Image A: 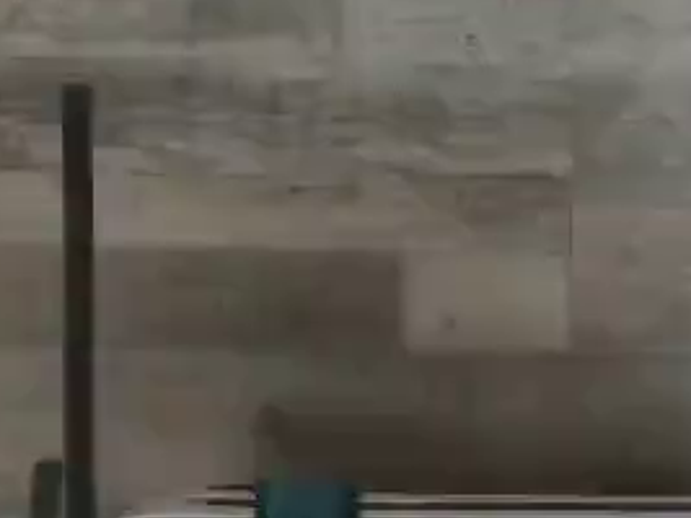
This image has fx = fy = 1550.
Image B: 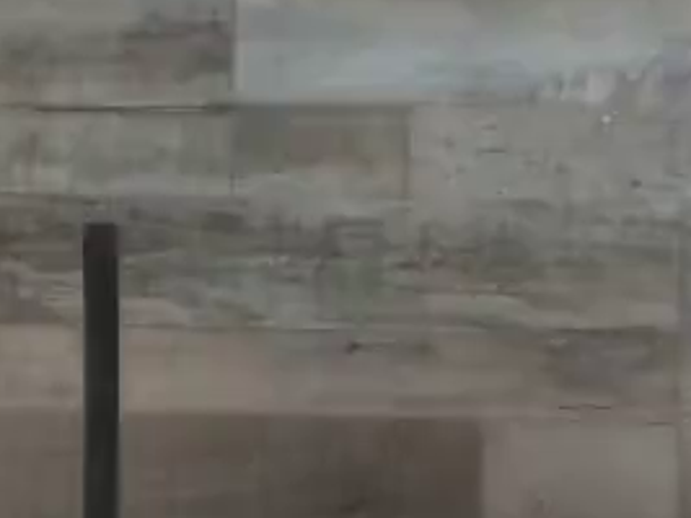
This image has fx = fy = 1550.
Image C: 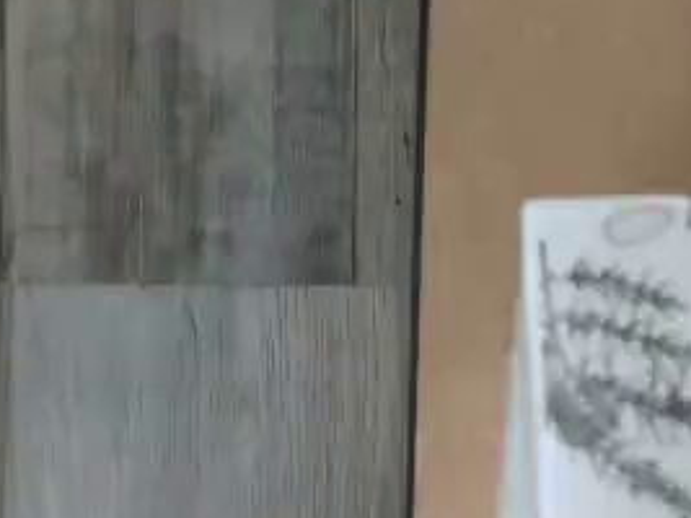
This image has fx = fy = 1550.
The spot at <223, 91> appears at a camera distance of 15.3 inches.
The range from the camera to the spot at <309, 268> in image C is 15.0 inches.
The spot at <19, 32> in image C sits 15.5 inches from the camera.
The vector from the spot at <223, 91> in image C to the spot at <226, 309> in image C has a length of 2.1 inches.
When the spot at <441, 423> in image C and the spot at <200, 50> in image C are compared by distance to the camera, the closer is the spot at <441, 423> in image C.
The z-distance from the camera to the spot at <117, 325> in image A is 39.8 inches.
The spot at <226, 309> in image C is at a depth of 15.0 inches.
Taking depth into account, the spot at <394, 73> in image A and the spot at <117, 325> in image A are 9.4 inches apart.
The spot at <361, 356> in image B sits 33.6 inches from the camera.
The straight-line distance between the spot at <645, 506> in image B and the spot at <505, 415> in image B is 3.5 inches.
